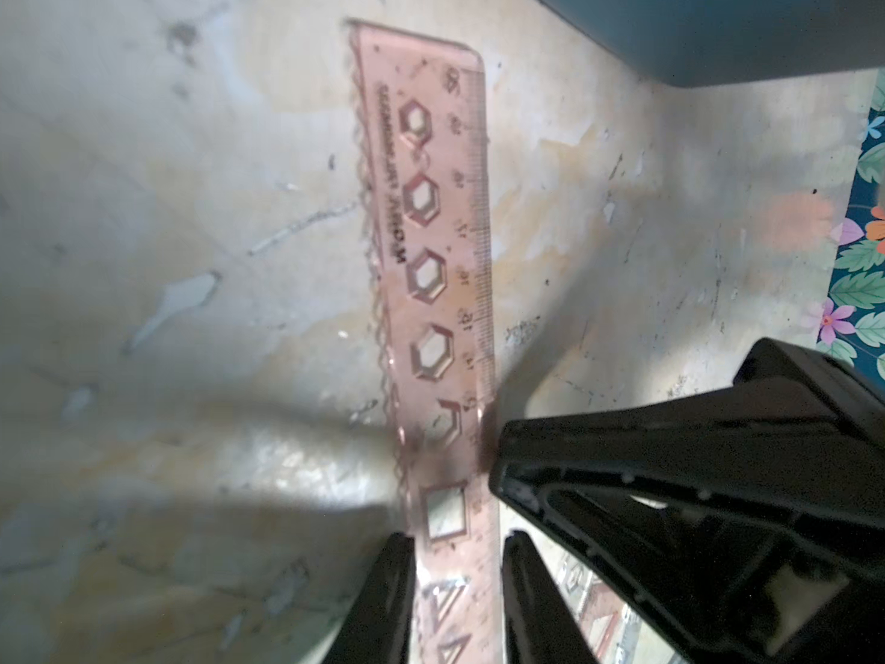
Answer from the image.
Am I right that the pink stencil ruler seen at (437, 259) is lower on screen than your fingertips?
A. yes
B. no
B.
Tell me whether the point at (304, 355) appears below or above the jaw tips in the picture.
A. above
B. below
A.
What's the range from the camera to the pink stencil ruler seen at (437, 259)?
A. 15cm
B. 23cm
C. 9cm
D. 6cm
C.
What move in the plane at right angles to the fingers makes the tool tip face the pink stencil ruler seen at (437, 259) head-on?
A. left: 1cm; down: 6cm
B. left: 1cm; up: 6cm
B.
